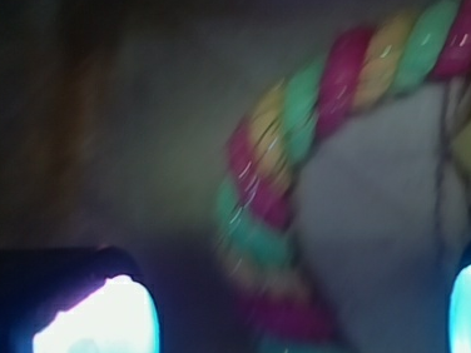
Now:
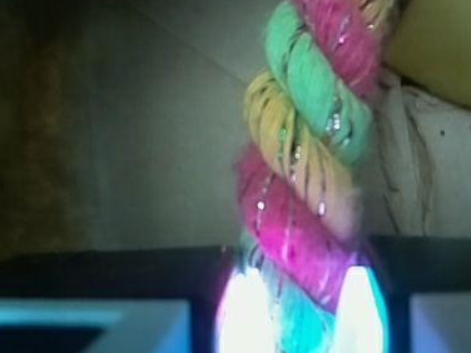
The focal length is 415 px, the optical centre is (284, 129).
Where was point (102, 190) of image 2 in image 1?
[134, 221]
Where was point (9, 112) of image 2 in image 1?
[42, 145]
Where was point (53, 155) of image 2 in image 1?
[85, 185]
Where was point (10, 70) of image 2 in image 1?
[44, 99]
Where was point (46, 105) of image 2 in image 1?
[79, 131]
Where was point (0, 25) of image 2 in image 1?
[35, 50]
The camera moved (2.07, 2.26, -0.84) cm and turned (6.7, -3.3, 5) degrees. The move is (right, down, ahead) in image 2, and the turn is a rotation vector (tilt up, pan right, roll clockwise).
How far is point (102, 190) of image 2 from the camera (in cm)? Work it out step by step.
In image 1: (134, 221)
Lens distortion: small
Without the rotation = (134, 221) rotated by (-6.7, 3.3, -5) degrees = (167, 283)
Shift in y = 283 - 190 = 93 px
Pixels from centre = 283 - 129 = 154 px
Depth = (focal length · move down - pixels from centre · move ahead) / shift = (415 · 2.26 - 154 · (-0.84)) / 93 = (937.9 - (-129.36)) / 93 = 1067.26 / 93 = 11.5 cm
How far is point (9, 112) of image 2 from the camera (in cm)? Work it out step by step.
In image 1: (42, 145)
Lens distortion: too large to triangulate
Estimated depth ≈ 9.8 cm
